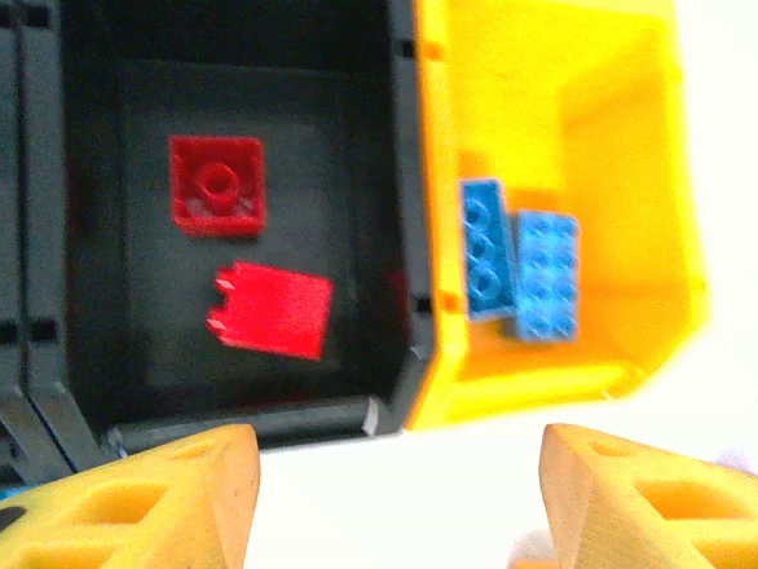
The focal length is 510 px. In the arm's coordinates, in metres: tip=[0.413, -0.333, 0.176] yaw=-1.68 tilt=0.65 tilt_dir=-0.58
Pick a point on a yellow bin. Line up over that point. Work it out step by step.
Yellow bin: at (609, 104)
Spot straight below the gripper: (290, 374)
Offset right in the picture ≈ 0.142 m
Offset up in the picture ≈ 0.126 m
Picture right, in the arm's axes = (cos(yaw), sin(yaw)) = (cos(-1.68), sin(-1.68)) = (-0.109, -0.994)
Picture up, in the arm's axes = (-sin(yaw), cos(yaw)) = (0.994, -0.109)
Move = offset right × picture right + offset up × picture up = 0.142 × (-0.109, -0.994) + 0.126 × (0.994, -0.109) = (0.110, -0.155) m
Target = tip + move = (0.413, -0.333) + (0.110, -0.155) = (0.523, -0.488) m
Distance to move = √(0.110² + (-0.155)²) = 0.190 m
Lined up before moving (within 0.02 m)? 0.190 ≥ 0.02, so no
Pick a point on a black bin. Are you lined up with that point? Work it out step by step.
Black bin: at (312, 104)
Spot straight below the gripper: (290, 374)
Offset right in the picture ≈ 0.007 m
Offset up in the picture ≈ 0.126 m
Picture right, in the arm's axes = (cos(yaw), sin(yaw)) = (cos(-1.68), sin(-1.68)) = (-0.109, -0.994)
Picture up, in the arm's axes = (-sin(yaw), cos(yaw)) = (0.994, -0.109)
Move = offset right × picture right + offset up × picture up = 0.007 × (-0.109, -0.994) + 0.126 × (0.994, -0.109) = (0.124, -0.021) m
Target = tip + move = (0.413, -0.333) + (0.124, -0.021) = (0.537, -0.354) m
Distance to move = √(0.124² + (-0.021)²) = 0.126 m
Lined up (within 0.02 m)? 0.126 ≥ 0.02, so no
